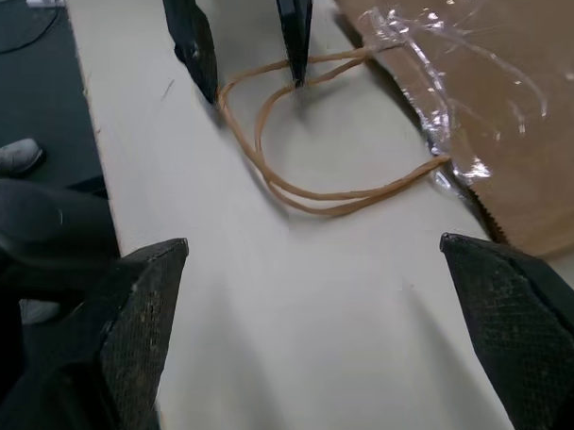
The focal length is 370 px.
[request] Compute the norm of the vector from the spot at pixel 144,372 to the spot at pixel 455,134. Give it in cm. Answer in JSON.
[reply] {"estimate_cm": 16.6}
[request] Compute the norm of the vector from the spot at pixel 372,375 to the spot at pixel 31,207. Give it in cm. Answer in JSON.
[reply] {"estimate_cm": 31.0}
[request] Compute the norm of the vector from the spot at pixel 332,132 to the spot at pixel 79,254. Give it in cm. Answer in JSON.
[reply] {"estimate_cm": 26.7}
